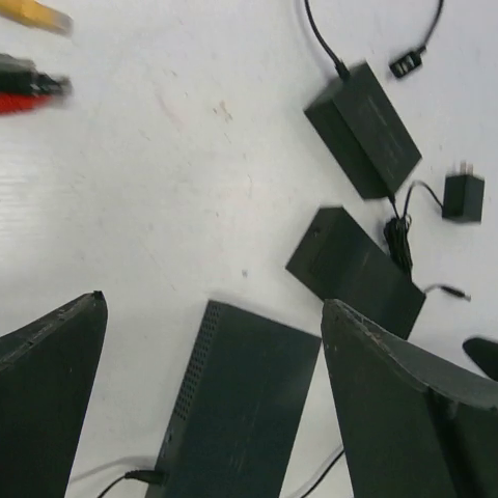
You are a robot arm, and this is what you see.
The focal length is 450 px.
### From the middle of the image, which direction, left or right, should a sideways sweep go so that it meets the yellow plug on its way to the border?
Left

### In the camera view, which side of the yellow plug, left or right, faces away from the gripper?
Left

